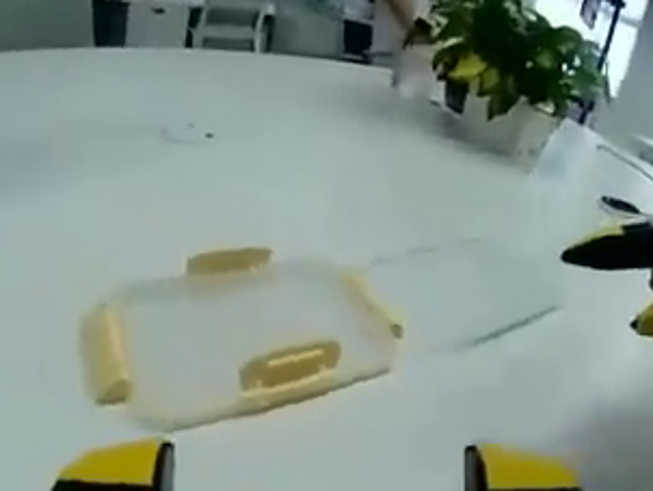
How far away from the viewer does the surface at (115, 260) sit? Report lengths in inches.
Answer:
12.3 in, roughly.
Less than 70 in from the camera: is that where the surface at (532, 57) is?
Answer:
yes
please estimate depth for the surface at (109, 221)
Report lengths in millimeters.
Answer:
Around 351 mm.
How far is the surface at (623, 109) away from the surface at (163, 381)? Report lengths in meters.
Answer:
Straight line: 5.560 m.
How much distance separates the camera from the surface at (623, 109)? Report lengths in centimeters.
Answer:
425.4 cm.
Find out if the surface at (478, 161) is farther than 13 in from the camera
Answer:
yes
